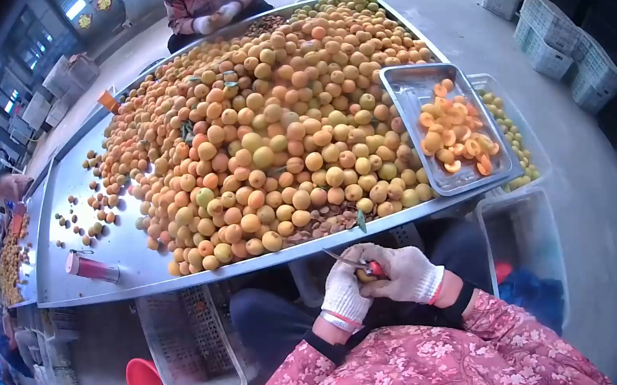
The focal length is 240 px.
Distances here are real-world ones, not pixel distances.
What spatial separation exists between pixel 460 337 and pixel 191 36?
142.0cm

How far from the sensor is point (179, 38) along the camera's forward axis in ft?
3.089

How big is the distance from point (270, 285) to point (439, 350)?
454mm

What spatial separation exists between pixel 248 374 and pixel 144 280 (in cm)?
42.6

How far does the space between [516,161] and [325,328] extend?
596mm

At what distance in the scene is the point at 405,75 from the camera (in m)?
0.554

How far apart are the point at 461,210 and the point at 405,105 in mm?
612

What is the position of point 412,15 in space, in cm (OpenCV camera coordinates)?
(77.0, -137.5, 137.7)

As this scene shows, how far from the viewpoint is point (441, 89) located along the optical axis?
535 millimetres

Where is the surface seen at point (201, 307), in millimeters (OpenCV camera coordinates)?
(-475, 494, 905)

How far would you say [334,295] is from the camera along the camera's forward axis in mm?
327

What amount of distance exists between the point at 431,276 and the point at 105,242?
3.212 feet

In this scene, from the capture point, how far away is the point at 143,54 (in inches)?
80.35

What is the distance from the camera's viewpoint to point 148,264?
0.594 metres

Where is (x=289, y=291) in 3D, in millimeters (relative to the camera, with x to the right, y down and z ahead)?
(-51, 258, 602)

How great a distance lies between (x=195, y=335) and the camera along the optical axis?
2.803 feet

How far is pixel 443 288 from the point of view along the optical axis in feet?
0.976

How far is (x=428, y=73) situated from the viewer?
548 mm
